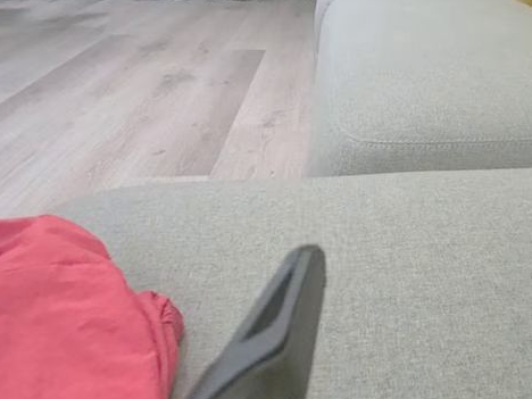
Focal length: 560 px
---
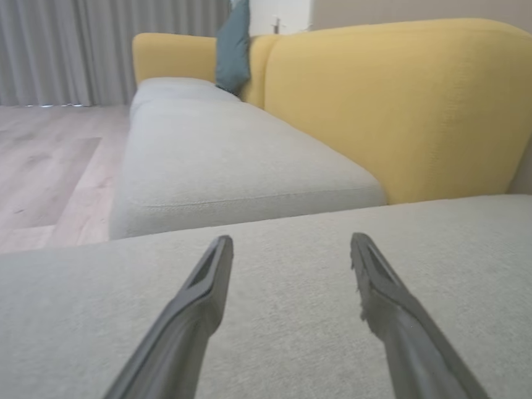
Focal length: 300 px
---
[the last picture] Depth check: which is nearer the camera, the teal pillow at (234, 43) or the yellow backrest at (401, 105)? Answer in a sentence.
The nearer one is the yellow backrest.
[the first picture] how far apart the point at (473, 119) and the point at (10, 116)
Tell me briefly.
1.6 metres
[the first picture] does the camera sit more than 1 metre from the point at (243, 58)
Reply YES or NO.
YES
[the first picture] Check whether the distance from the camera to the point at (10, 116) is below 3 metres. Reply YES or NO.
YES
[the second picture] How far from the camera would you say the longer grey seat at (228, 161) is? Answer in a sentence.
It's roughly 0.6 metres from the lens.
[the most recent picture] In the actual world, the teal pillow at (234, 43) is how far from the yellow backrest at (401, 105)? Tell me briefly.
Roughly 1.3 metres.
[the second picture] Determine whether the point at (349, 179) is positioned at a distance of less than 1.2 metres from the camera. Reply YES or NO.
YES
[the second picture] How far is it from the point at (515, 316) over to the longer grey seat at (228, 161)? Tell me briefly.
About 0.5 metres apart.
